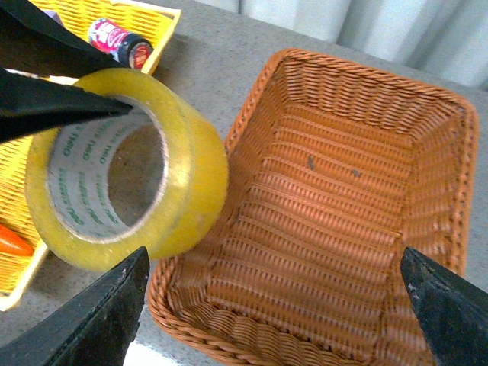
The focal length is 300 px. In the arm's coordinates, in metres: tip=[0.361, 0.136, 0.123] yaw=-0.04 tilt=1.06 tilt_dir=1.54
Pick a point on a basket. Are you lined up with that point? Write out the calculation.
Basket: pixel (335, 214)
Where the gripper would land, going straight down: (253, 324)
Offset right in the image ≈ 0.091 m
Offset up in the image ≈ 0.114 m
Image right, in the arm's axes = (cos(yaw), sin(yaw)) = (cos(-0.04), sin(-0.04)) = (0.999, -0.040)
Image up, in the arm's axes = (-sin(yaw), cos(yaw)) = (0.040, 0.999)
Move = offset right × image right + offset up × image up = 0.091 × (0.999, -0.040) + 0.114 × (0.040, 0.999) = (0.095, 0.110) m
Goal = tip + move = (0.361, 0.136) + (0.095, 0.110) = (0.456, 0.246) m
Distance to move = √(0.095² + 0.110²) = 0.145 m
Lined up (within 0.02 m)? 0.145 ≥ 0.02, so no
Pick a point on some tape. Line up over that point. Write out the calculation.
Tape: pixel (130, 175)
Where the gripper would land, going straight down: (253, 324)
Offset right in the image ≈ -0.151 m
Offset up in the image ≈ 0.167 m
Image right, in the arm's axes = (cos(yaw), sin(yaw)) = (cos(-0.04), sin(-0.04)) = (0.999, -0.040)
Image up, in the arm's axes = (-sin(yaw), cos(yaw)) = (0.040, 0.999)
Move = offset right × image right + offset up × image up = -0.151 × (0.999, -0.040) + 0.167 × (0.040, 0.999) = (-0.144, 0.173) m
Goal = tip + move = (0.361, 0.136) + (-0.144, 0.173) = (0.217, 0.309) m
Distance to move = √((-0.144)² + 0.173²) = 0.225 m
Lined up to begin with (within 0.02 m)? 0.225 ≥ 0.02, so no
